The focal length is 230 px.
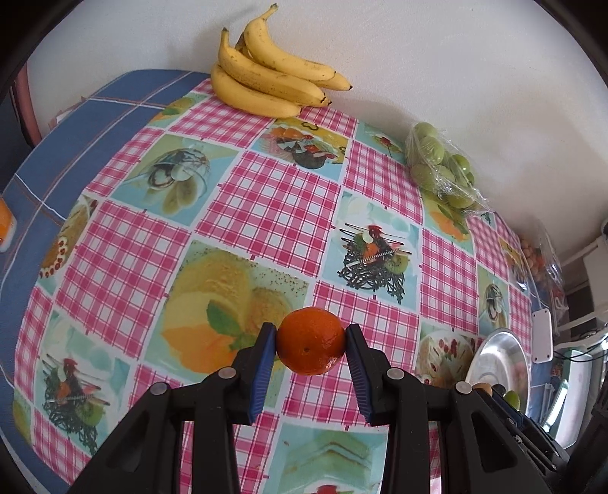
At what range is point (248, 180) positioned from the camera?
23.7cm

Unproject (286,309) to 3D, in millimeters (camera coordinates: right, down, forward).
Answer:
(-18, 36, 198)

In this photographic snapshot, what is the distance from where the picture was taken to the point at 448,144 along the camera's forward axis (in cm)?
31.5

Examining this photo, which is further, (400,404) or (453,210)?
(453,210)

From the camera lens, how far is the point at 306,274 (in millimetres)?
216

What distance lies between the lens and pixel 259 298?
194 millimetres

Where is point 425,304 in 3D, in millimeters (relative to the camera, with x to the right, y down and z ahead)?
(137, 43, 245)

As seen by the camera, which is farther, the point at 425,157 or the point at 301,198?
the point at 425,157

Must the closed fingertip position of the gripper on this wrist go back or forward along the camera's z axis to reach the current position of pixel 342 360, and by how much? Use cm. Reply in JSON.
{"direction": "forward", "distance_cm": 6.5}

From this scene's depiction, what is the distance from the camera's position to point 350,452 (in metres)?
0.161

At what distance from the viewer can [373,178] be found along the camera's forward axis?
297 millimetres

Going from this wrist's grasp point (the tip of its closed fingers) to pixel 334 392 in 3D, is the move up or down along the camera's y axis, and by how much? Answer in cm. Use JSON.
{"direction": "down", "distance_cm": 7.3}

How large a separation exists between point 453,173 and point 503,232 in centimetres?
24.0

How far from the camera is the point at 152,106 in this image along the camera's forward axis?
24.5 cm

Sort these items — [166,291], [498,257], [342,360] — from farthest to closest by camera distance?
1. [498,257]
2. [342,360]
3. [166,291]

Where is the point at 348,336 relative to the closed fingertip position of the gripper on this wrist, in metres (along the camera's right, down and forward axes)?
(0.020, -0.001, -0.019)

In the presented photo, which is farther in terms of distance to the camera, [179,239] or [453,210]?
[453,210]

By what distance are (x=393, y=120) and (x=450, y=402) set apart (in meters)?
0.444

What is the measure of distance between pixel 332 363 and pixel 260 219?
159 millimetres

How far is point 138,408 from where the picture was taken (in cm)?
5.2

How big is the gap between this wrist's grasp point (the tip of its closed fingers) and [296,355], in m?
0.024

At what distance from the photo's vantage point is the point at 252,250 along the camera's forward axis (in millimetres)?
208

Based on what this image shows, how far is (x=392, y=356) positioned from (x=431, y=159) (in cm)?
27.5

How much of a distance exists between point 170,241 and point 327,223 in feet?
0.525

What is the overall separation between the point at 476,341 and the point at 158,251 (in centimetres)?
39.4

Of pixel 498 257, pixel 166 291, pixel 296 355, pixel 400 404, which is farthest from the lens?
pixel 498 257

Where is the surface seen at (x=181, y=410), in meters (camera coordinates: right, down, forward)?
(-0.044, 0.050, 0.062)
